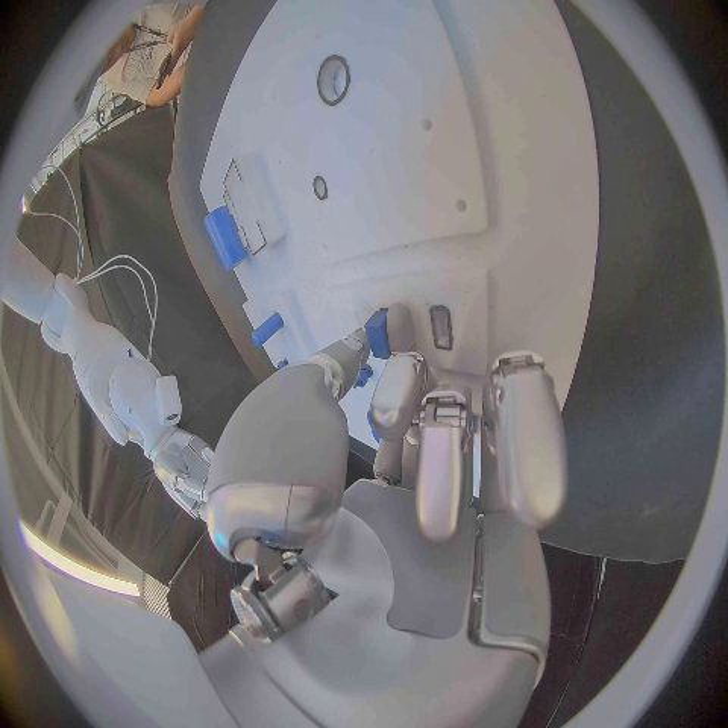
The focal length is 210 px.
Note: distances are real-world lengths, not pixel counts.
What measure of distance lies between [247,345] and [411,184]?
0.534m

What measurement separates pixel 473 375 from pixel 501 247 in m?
0.065

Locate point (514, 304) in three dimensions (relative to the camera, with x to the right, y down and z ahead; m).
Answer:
(0.072, -0.025, 0.084)

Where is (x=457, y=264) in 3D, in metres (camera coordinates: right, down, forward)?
(0.045, -0.041, 0.093)

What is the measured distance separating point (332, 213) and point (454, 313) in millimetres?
86

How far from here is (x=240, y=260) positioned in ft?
0.684

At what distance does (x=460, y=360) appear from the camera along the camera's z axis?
0.115 metres

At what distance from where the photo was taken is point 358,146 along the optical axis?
0.080 m

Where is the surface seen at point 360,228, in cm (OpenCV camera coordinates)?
(-0.4, -6.3, 10.7)

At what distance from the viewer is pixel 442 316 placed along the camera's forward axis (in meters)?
0.107

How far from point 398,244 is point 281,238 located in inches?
4.59

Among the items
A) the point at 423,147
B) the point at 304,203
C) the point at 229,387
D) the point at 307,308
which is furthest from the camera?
the point at 229,387

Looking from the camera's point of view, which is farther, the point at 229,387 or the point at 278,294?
the point at 229,387

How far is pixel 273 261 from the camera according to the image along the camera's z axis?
0.190m

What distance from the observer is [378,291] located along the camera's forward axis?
5.06 inches

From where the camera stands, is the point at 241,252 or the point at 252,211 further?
the point at 241,252

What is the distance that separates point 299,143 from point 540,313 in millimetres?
156

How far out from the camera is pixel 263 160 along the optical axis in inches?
4.77

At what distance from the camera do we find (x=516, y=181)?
0.056m

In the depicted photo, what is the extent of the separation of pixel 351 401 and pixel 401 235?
0.194m

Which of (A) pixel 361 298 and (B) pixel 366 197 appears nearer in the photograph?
(B) pixel 366 197

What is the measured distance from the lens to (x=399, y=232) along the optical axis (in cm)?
9.5

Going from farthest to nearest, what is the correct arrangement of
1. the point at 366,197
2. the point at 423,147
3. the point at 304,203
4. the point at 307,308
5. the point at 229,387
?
the point at 229,387 → the point at 307,308 → the point at 304,203 → the point at 366,197 → the point at 423,147
